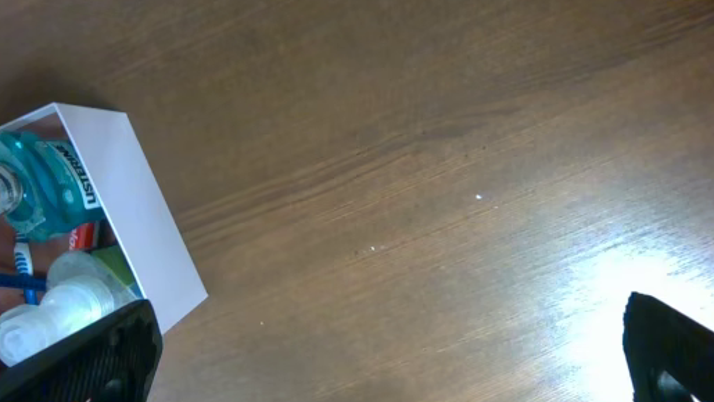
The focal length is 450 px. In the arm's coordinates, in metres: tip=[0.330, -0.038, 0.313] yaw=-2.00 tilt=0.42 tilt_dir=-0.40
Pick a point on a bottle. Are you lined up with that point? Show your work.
Bottle: at (25, 183)
Where the gripper would land: (379, 196)
Gap right in the picture ≈ -0.226 m
Gap up in the picture ≈ 0.016 m
Picture right, in the arm's axes = (cos(yaw), sin(yaw)) = (cos(-2.00), sin(-2.00)) = (-0.416, -0.909)
Picture up, in the arm's axes = (-sin(yaw), cos(yaw)) = (0.909, -0.416)
Move = gap right × picture right + gap up × picture up = -0.226 × (-0.416, -0.909) + 0.016 × (0.909, -0.416) = (0.109, 0.199) m
New position = tip + move = (0.330, -0.038) + (0.109, 0.199) = (0.439, 0.161) m
Length of the move = √(0.109² + 0.199²) = 0.227 m
Lined up (within 0.02 m)? 0.227 ≥ 0.02, so no
